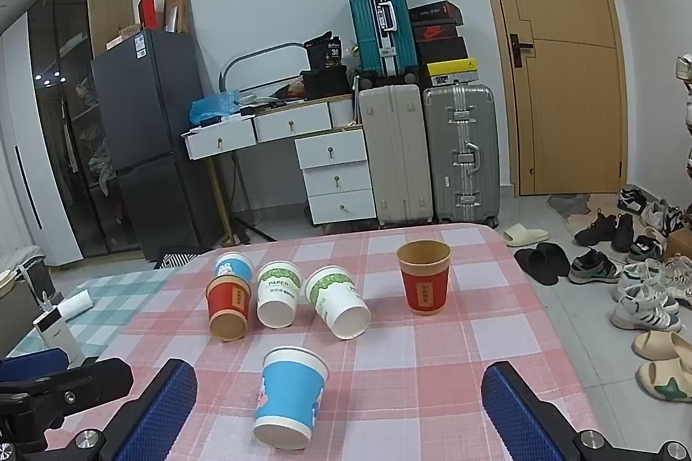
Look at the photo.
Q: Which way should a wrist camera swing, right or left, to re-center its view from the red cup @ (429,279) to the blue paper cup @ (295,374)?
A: left
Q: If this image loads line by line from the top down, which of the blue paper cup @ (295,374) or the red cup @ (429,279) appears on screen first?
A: the red cup
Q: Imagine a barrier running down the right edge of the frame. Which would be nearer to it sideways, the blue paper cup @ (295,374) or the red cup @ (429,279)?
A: the red cup
